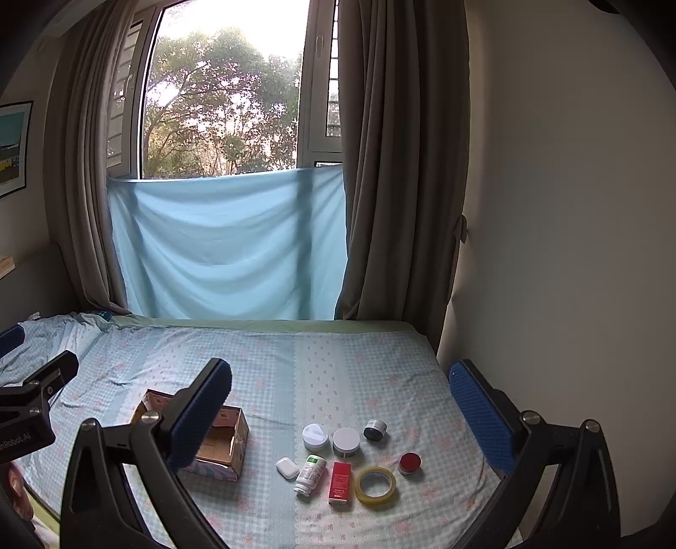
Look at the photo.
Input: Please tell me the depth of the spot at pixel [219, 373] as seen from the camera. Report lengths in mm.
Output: 98 millimetres, roughly.
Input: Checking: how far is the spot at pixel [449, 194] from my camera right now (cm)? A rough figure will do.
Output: I'd estimate 89 centimetres.
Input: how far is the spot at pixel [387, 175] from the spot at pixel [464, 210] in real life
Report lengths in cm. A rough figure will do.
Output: Around 37 centimetres.
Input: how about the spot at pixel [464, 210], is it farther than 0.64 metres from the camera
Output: yes
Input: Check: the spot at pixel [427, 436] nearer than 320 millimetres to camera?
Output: no
